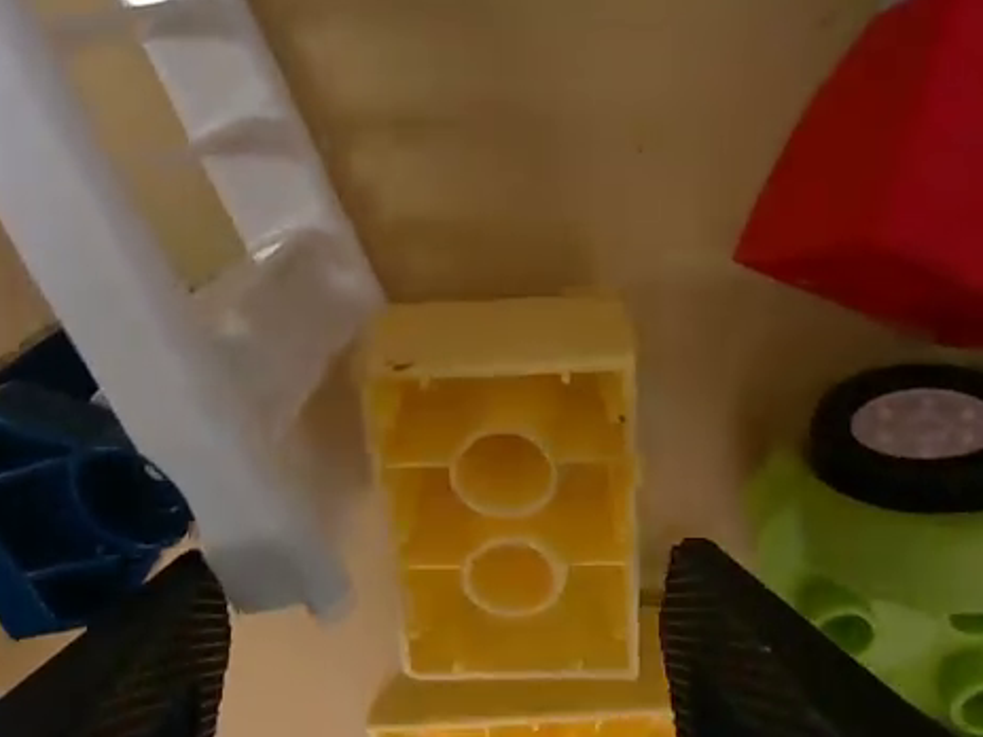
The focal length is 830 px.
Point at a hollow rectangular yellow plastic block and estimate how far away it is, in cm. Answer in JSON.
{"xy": [498, 401], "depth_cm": 10.1}
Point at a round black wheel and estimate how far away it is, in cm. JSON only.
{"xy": [907, 437], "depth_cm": 10.5}
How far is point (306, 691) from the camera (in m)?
0.151
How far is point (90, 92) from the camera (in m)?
0.116
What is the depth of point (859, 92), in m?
0.097
